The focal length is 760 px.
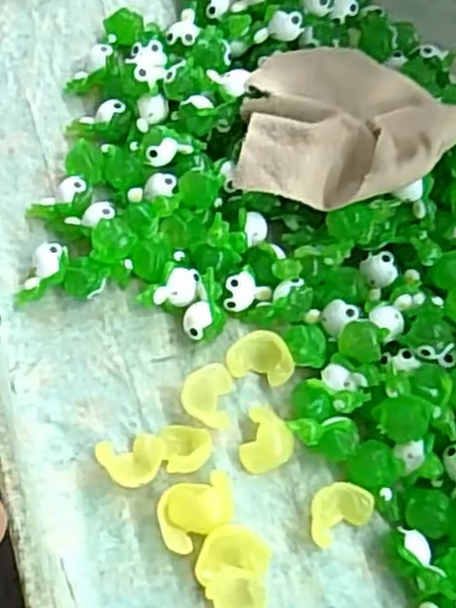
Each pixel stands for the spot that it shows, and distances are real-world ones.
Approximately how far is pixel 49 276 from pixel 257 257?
0.259 feet

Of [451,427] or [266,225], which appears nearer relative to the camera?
[451,427]

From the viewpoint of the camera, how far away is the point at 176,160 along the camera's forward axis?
0.308 metres

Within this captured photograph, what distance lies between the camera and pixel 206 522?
0.811 ft

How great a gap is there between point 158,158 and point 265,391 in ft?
0.324

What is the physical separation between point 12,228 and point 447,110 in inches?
6.66

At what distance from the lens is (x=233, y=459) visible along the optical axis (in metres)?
0.269

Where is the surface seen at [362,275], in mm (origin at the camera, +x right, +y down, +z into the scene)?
(50, -11, 299)

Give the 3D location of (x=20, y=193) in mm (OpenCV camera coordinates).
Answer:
(-84, -45, 299)

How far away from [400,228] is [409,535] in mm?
113

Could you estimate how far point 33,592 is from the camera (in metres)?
0.221

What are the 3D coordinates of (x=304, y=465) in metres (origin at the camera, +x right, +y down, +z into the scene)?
(0.026, 0.057, 0.272)

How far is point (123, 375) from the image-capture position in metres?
0.275

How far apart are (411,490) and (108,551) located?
0.106m

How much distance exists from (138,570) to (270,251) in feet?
0.409

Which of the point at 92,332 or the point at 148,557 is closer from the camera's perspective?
the point at 148,557

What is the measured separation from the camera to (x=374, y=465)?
26.5cm

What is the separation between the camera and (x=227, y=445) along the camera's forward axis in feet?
0.890

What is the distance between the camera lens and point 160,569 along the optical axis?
248 mm

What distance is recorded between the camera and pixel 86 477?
256 millimetres
